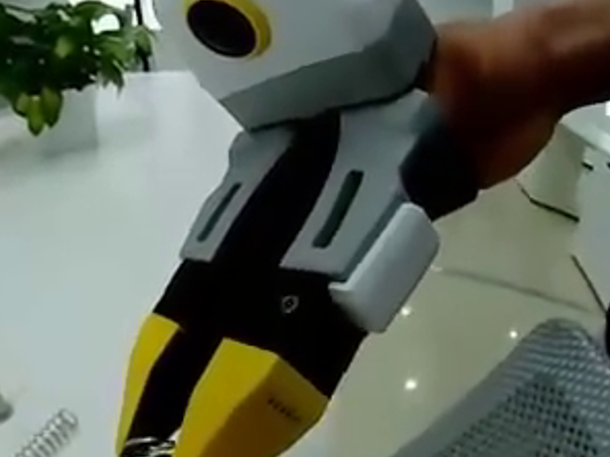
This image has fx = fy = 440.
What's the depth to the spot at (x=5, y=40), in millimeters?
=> 586
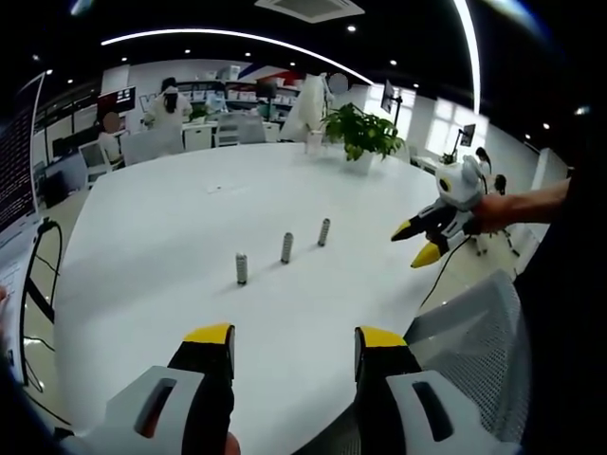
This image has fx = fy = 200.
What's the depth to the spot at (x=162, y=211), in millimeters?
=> 421
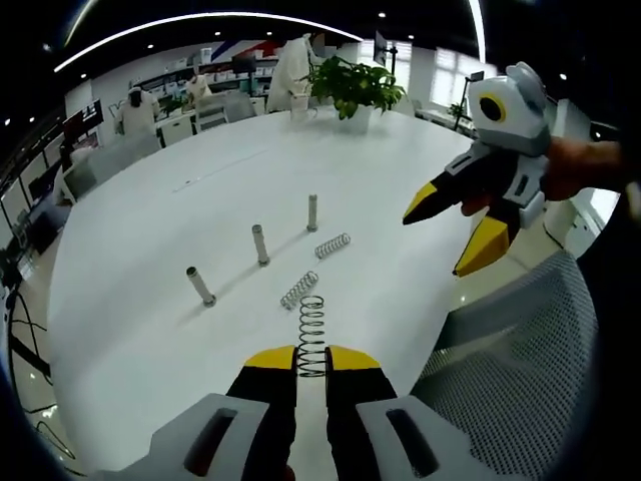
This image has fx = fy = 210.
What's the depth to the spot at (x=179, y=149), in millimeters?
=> 686
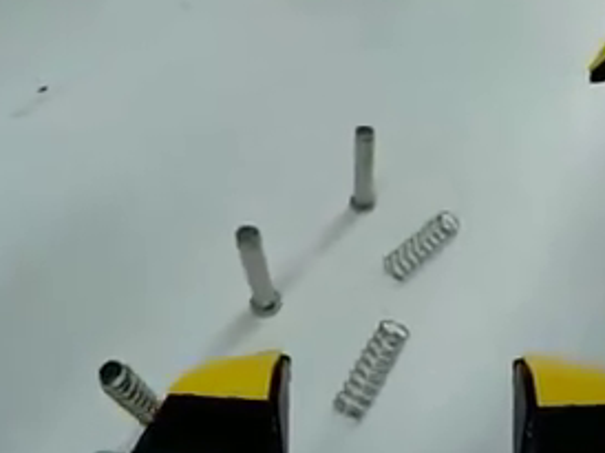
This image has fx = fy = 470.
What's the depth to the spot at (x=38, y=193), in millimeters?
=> 327
